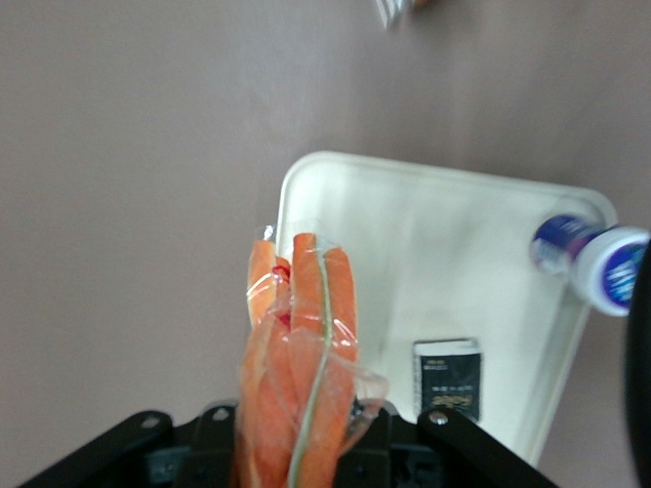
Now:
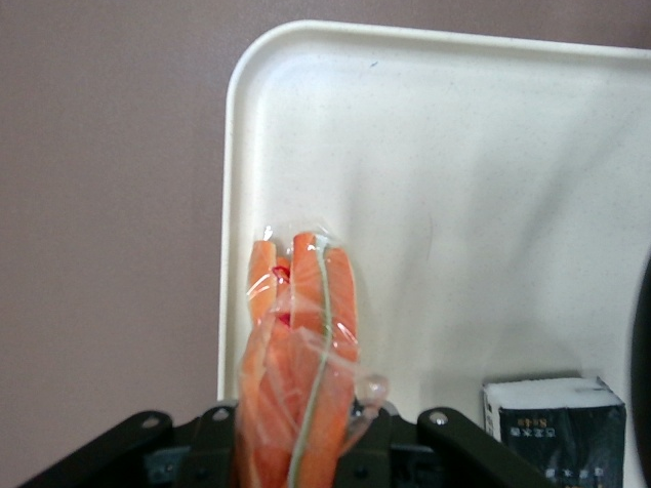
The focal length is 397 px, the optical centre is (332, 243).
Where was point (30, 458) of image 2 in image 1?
[139, 387]
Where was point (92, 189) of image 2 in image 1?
[195, 228]
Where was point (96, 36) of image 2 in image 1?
[206, 146]
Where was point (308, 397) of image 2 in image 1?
moved
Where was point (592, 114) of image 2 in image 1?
[472, 202]
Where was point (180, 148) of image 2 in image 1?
[250, 208]
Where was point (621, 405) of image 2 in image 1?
[481, 353]
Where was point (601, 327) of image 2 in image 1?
[477, 314]
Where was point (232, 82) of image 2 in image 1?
[284, 178]
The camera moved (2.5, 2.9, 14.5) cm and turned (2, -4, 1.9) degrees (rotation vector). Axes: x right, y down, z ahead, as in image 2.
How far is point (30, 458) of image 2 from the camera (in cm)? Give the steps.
Match in image 1: (139, 387)
Lens distortion: small
With the camera's turn undone = (139, 387) rotated by (-2, 4, -1.9) degrees = (175, 404)
Shift in x = 175 - 30 = 145 px
Pixels from centre = 175 - 332 = -157 px
Depth = (focal length * move right - pixels from centre * move ahead) / shift = (397 * 2.5 - (-157) * 14.5) / 145 = (992.5 - (-2276.5)) / 145 = 3269 / 145 = 22.5 cm
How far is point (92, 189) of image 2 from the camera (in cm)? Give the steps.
Match in image 1: (195, 228)
Lens distortion: small
With the camera's turn undone = (195, 228) rotated by (-2, 4, -1.9) degrees = (225, 246)
Shift in x = 225 - 92 = 133 px
Pixels from centre = 225 - 332 = -107 px
Depth = (focal length * move right - pixels from centre * move ahead) / shift = (397 * 2.5 - (-107) * 14.5) / 133 = (992.5 - (-1551.5)) / 133 = 2544 / 133 = 19.1 cm
